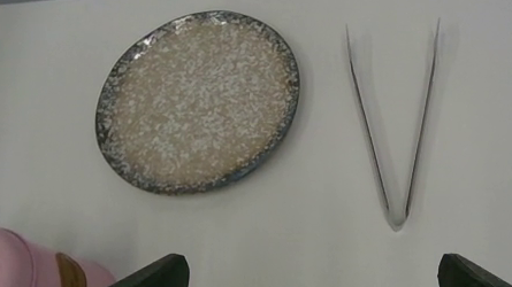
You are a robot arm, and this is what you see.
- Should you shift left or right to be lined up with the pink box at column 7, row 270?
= left
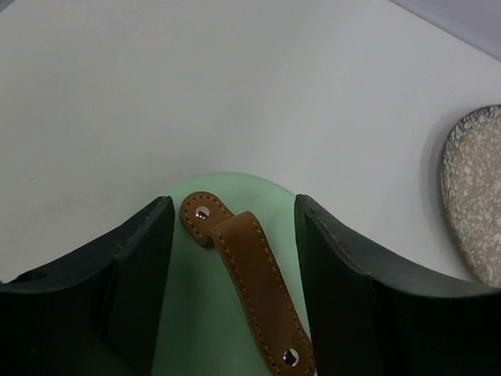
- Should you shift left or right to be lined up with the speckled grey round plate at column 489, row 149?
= right
